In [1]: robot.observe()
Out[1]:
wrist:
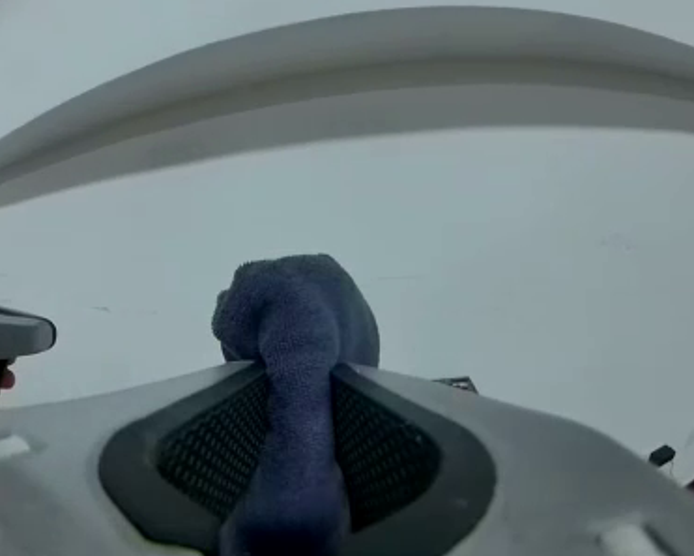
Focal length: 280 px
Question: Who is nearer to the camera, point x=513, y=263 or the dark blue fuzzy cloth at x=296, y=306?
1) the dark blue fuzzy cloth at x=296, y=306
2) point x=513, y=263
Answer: 1

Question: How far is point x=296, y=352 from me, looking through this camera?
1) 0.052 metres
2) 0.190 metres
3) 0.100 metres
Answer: 3

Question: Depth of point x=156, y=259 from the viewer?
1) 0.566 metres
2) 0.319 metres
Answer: 1

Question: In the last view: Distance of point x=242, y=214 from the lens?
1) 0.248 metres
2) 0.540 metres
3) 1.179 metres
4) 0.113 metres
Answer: 2

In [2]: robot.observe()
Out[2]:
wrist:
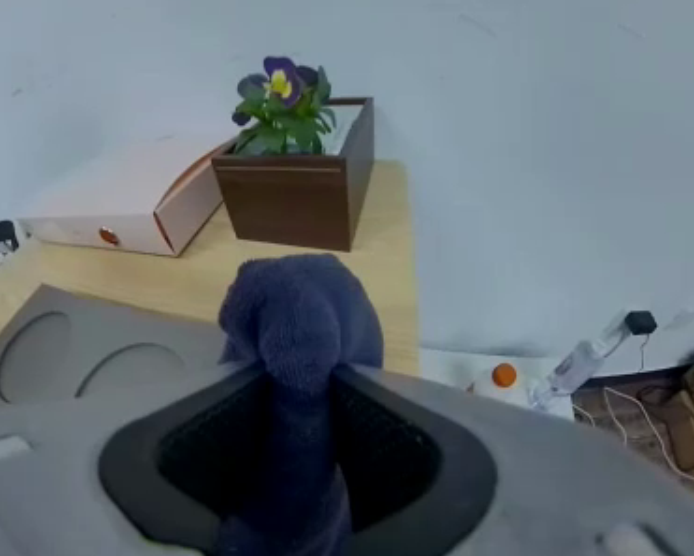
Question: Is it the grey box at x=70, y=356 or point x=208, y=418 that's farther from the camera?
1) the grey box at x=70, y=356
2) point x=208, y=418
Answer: 1

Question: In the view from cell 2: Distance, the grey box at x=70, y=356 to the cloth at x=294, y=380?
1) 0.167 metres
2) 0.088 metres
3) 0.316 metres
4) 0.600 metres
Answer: 1

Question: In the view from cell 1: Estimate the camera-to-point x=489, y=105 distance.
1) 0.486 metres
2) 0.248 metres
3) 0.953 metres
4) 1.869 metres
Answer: 1

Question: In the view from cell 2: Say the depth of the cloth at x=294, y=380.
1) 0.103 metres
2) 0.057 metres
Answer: 1

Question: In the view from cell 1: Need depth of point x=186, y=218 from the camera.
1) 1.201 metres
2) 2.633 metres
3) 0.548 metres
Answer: 3

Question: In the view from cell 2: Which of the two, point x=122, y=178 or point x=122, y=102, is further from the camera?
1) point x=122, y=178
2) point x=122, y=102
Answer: 2

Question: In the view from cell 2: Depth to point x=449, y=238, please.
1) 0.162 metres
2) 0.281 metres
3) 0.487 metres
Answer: 3

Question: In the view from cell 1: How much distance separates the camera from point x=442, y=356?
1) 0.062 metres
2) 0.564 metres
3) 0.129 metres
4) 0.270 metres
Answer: 2

